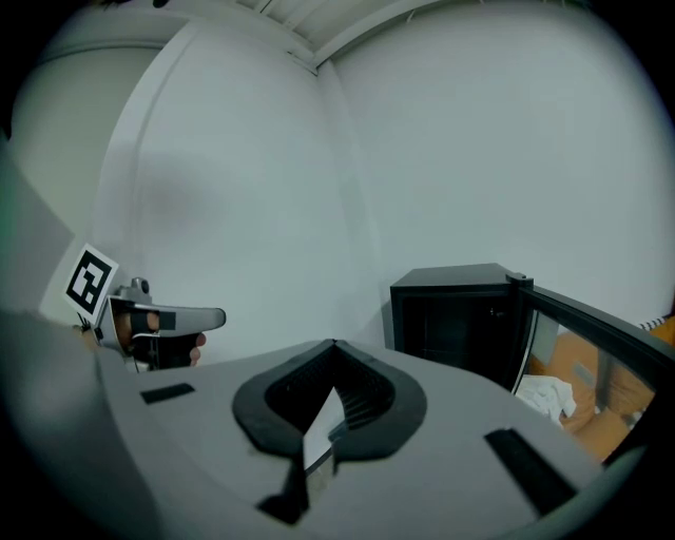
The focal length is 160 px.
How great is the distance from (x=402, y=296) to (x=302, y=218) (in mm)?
507

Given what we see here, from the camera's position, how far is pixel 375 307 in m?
0.84

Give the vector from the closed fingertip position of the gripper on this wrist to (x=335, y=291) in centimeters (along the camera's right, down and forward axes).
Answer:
(0.4, 8.7, 68.9)

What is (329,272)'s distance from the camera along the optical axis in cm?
77.3

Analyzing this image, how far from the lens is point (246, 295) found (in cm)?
46.9

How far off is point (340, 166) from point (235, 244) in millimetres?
734

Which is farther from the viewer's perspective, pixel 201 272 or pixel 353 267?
pixel 353 267

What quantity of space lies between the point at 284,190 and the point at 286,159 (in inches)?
6.33

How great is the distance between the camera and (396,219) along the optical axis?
0.76 meters

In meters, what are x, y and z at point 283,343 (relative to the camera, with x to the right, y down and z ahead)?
(-0.202, 0.301, 0.550)

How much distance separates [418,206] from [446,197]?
13.6 centimetres

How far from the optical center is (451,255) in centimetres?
62.4

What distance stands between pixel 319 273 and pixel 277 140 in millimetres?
640

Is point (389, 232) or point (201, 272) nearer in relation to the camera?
point (201, 272)

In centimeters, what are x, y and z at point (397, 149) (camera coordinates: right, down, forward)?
(31.0, -58.7, 68.2)

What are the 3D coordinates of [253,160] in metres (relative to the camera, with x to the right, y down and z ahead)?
(-0.316, -0.393, 0.505)

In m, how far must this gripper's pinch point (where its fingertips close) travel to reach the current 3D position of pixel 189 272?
0.46

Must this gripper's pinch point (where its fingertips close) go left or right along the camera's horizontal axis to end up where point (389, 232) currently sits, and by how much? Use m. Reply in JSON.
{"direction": "right", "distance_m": 0.283}

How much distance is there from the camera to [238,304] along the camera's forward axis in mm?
447

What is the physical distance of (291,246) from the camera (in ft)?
2.05

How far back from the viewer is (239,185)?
1.534 ft

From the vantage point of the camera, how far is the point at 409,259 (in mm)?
752

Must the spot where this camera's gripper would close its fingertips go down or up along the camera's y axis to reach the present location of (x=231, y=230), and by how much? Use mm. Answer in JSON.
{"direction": "up", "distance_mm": 159}

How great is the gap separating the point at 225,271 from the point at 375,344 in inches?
33.55
